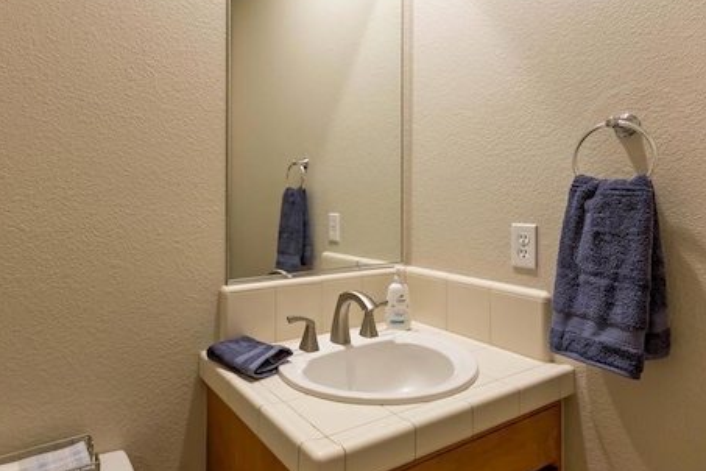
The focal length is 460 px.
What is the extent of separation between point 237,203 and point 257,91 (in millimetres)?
321

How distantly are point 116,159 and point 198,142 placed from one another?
0.20m

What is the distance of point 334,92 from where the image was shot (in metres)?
1.46

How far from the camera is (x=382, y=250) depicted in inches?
59.7

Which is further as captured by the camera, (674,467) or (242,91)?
(242,91)

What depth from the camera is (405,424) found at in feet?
2.73

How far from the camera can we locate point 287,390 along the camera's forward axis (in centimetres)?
97

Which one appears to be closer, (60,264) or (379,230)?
(60,264)

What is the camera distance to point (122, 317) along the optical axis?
1.03 meters

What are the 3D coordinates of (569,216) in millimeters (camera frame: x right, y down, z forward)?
(452, -44, 1019)

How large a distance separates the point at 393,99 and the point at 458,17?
31cm

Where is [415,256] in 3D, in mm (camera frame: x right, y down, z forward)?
(192, 64, 1493)

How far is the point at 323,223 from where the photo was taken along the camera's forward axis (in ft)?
4.70

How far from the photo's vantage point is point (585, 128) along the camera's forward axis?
1.05 metres

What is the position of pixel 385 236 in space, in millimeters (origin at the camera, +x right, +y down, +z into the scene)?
(101, -1, 1523)

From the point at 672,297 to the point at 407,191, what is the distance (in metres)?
0.75

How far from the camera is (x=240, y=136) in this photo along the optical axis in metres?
1.20

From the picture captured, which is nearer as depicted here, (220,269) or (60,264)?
(60,264)

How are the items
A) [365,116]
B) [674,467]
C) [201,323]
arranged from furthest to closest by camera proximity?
[365,116]
[201,323]
[674,467]

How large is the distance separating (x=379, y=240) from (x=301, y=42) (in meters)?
0.67

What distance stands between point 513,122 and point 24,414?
131 cm

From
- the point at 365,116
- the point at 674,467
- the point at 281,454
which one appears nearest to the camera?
the point at 281,454

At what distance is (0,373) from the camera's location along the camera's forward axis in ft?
2.95
